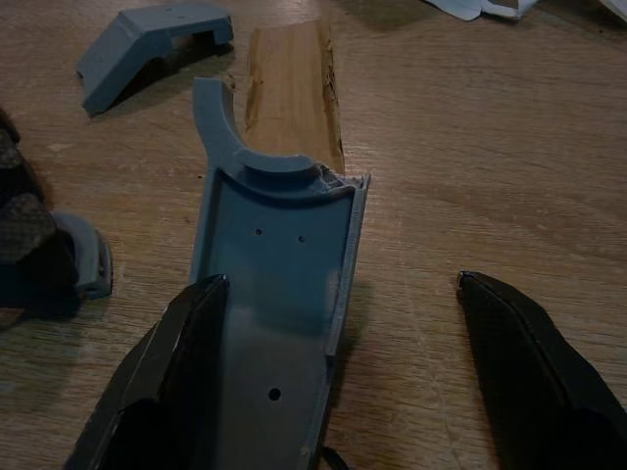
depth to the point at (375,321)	11 cm
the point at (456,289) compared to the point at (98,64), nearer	the point at (456,289)
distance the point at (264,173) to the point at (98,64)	13 cm
